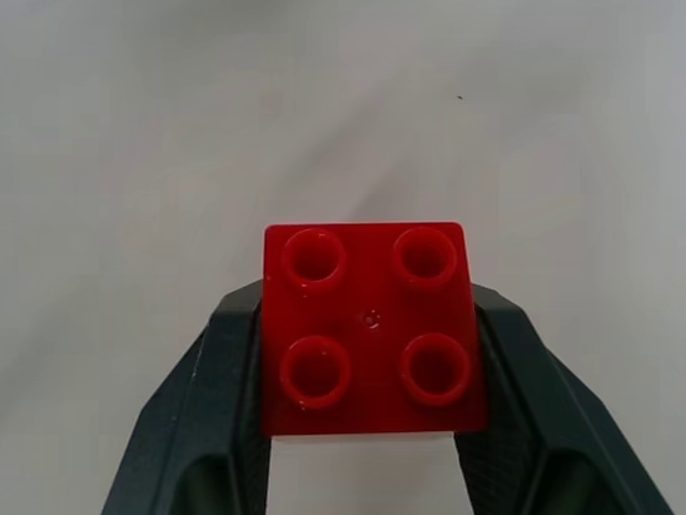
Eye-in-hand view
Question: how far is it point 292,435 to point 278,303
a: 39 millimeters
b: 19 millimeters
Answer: b: 19 millimeters

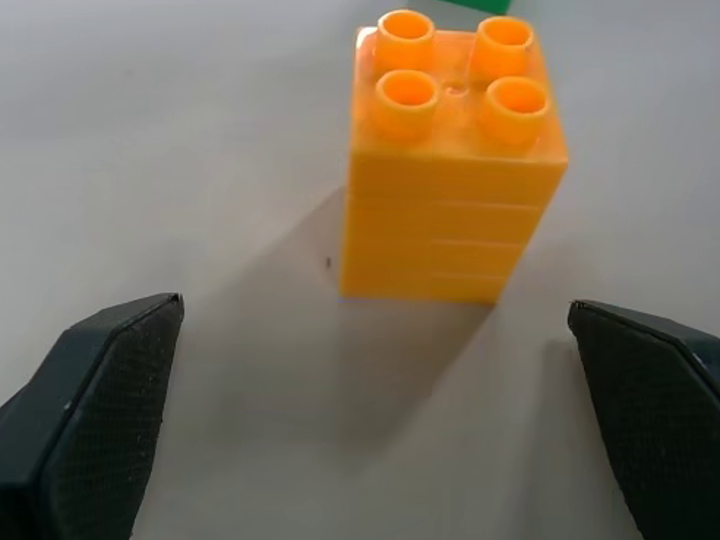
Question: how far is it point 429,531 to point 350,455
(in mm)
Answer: 17 millimeters.

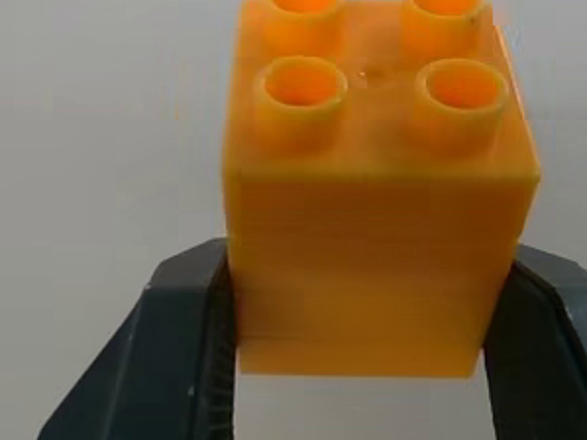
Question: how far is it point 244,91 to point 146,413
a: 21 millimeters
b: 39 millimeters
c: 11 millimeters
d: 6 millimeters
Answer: b: 39 millimeters

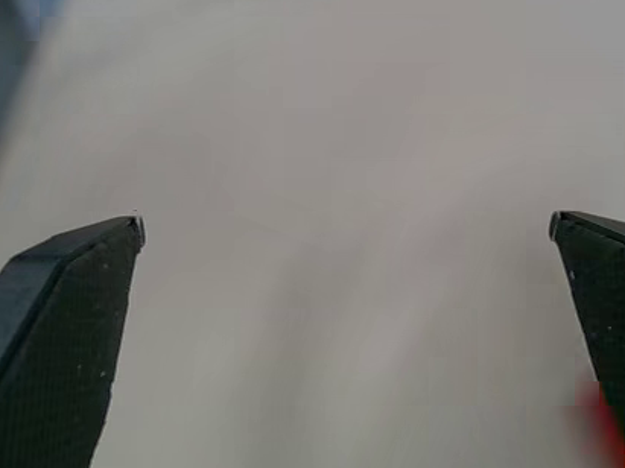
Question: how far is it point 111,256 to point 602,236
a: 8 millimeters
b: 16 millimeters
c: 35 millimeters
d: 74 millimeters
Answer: d: 74 millimeters

